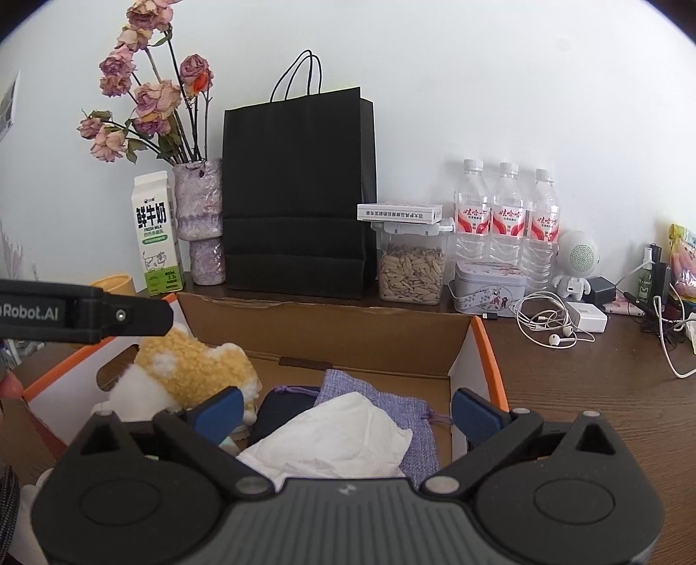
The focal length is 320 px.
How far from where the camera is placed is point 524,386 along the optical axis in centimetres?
28.9

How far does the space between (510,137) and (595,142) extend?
0.176 metres

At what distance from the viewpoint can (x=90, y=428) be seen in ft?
0.207

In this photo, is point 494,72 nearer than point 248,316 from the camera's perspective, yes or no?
No

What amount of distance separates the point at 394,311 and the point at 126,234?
0.833 meters

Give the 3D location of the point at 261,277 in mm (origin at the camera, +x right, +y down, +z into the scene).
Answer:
(-150, -63, 541)

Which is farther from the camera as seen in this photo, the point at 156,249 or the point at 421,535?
the point at 156,249

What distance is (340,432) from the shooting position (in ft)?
0.622

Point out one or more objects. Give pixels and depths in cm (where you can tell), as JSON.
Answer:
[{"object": "lilac drawstring pouch", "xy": [383, 403]}, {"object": "white tissue", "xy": [340, 439], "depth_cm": 18.3}]

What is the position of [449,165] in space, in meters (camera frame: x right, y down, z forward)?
(0.173, -0.255, 0.496)

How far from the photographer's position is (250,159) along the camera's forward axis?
47.3 centimetres

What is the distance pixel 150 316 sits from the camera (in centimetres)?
14.1

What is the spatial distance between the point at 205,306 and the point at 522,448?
0.341 meters

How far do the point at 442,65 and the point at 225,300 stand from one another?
0.517 meters

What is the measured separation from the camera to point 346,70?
0.464 meters

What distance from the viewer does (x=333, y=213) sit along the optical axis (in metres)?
0.466

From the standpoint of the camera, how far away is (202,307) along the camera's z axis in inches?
13.36

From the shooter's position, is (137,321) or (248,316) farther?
(248,316)
